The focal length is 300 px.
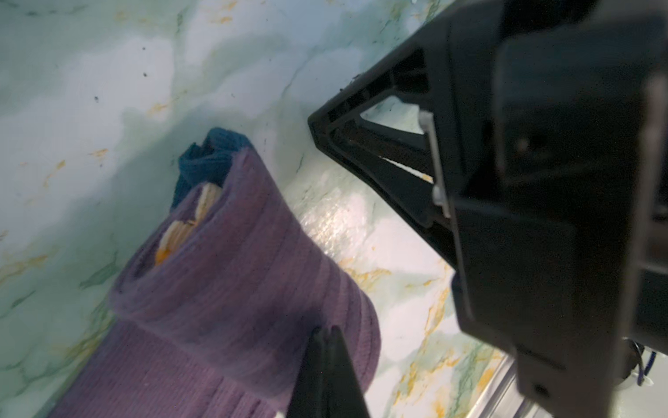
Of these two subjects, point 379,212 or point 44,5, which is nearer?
point 44,5

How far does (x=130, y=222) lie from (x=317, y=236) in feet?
0.25

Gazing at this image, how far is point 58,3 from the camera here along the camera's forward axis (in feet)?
0.29

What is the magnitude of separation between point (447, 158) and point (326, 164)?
7.9cm

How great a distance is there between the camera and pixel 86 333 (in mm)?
112

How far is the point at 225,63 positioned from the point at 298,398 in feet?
0.36

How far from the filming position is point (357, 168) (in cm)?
11.5

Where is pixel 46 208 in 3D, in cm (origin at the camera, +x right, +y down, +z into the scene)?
(-9.9, 0.0, 10.0)

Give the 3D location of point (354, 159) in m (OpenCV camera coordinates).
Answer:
(0.008, -0.018, 0.111)

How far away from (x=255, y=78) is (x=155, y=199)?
6.0 cm

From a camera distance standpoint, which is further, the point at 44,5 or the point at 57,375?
the point at 57,375

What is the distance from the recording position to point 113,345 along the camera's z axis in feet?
0.36

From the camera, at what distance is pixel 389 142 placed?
0.11 metres

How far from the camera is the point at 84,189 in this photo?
103mm

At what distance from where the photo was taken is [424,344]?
182mm

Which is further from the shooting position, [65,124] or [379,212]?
[379,212]

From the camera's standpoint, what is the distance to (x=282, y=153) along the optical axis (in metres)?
0.13

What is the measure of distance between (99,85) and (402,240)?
0.15 m

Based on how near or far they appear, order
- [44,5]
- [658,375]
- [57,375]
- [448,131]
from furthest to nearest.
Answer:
[658,375], [57,375], [44,5], [448,131]

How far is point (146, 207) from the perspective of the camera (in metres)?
0.11

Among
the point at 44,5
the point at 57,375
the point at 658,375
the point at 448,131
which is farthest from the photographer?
the point at 658,375

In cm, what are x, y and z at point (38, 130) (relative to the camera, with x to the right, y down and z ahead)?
(-10.0, -2.5, 9.4)

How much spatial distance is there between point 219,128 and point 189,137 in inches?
0.48
